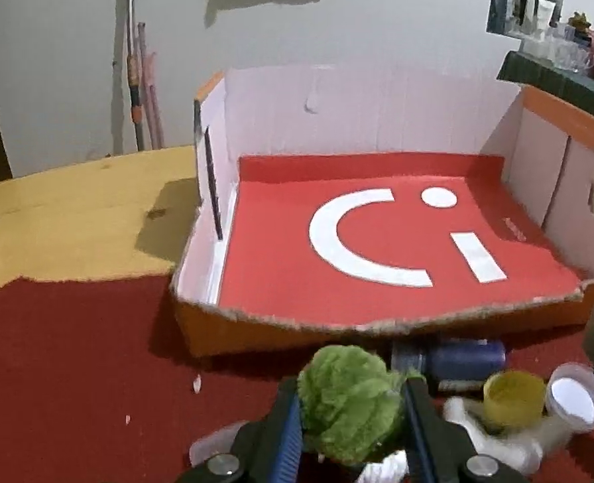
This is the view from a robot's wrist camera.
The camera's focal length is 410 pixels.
Please tell me whether point (309, 87) or point (217, 353) is farther from the camera.
point (309, 87)
In terms of distance to the camera, which is greater: point (461, 412) or point (12, 256)?
point (12, 256)
Is point (60, 56) nearer to the point the photo was taken from than point (425, 234)?
no
What is the distance between point (217, 353) and point (12, 256), measured point to point (metres)? Number only.
0.257
Is point (136, 468) nearer than 0.1 m to the camera or not?
no
